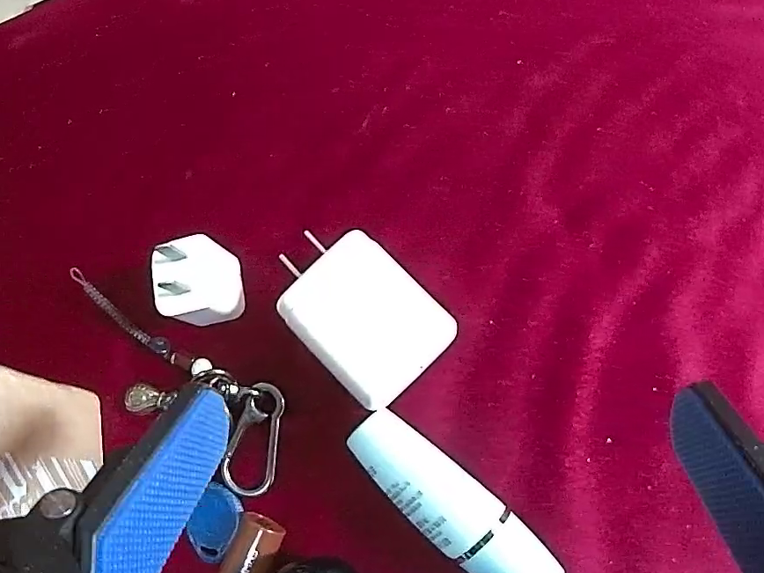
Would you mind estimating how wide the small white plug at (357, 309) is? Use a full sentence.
The breadth of the small white plug at (357, 309) is about 5.2 cm.

